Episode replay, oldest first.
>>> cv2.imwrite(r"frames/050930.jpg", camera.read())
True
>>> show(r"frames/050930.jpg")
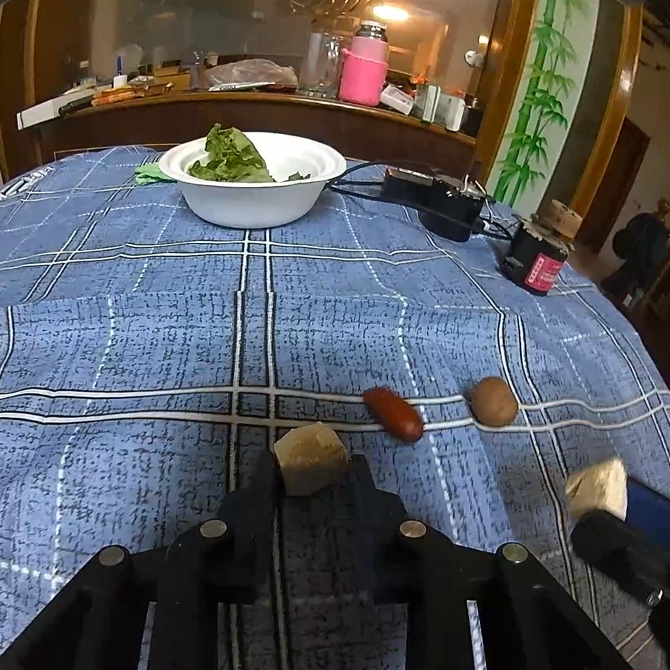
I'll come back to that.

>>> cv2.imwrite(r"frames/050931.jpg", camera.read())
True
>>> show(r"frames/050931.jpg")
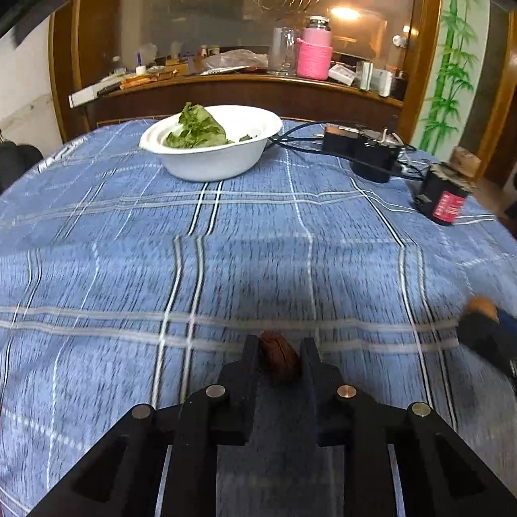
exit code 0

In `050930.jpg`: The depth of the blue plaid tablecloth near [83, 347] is 14.9 cm.
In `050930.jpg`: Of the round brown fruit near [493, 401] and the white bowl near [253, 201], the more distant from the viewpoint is the white bowl.
